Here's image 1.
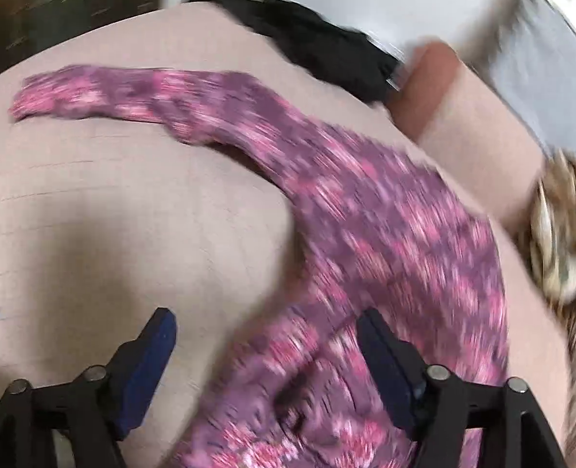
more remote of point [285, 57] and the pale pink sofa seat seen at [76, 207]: point [285, 57]
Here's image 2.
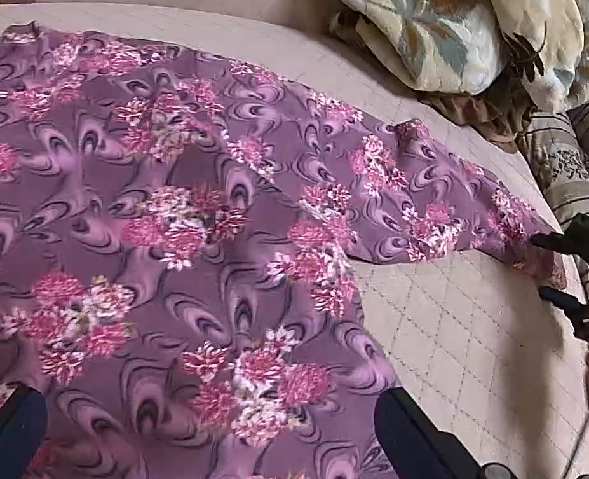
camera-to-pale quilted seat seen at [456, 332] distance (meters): 0.276
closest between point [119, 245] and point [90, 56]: point [119, 245]
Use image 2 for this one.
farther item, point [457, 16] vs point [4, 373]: point [457, 16]
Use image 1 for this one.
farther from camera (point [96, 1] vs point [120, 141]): point [96, 1]
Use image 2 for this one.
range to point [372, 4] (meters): 0.377
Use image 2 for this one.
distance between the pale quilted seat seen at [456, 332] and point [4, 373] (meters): 0.295
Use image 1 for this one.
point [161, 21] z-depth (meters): 0.420
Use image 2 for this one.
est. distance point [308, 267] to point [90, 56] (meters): 0.231
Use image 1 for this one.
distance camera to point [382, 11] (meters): 0.622
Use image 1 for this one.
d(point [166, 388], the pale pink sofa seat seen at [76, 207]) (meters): 0.160
